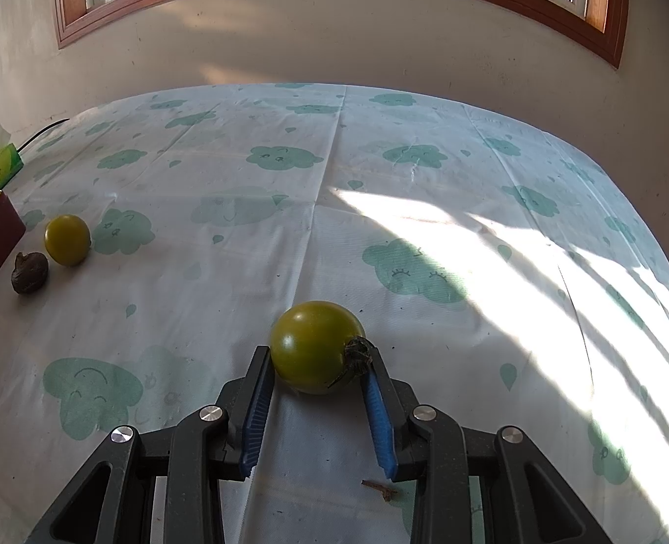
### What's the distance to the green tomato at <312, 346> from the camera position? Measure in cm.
10.2 cm

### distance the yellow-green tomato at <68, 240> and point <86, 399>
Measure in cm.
10.4 cm

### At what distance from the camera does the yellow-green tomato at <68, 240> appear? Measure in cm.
13.7 cm

